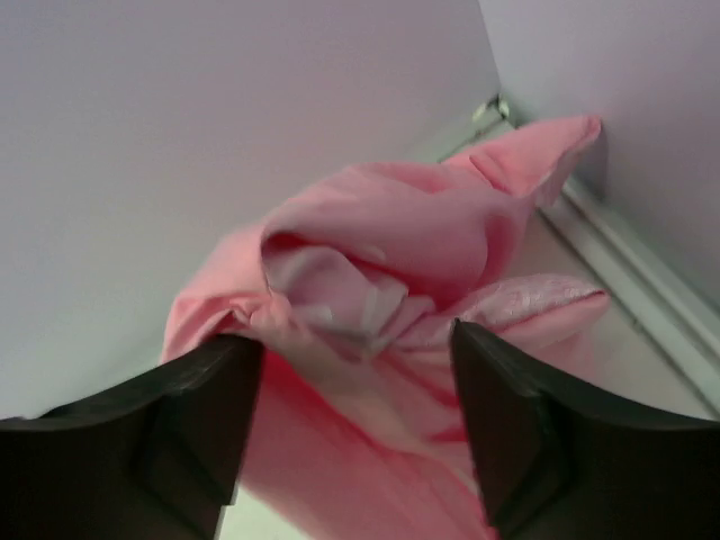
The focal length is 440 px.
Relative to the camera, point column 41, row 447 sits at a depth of 4.7 cm.
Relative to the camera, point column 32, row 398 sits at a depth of 61.9 cm.
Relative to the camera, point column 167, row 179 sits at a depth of 44.1 cm.
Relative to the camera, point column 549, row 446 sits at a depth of 7.3 cm.
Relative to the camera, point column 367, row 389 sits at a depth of 14.7 cm.
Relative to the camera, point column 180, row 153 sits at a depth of 42.6 cm.
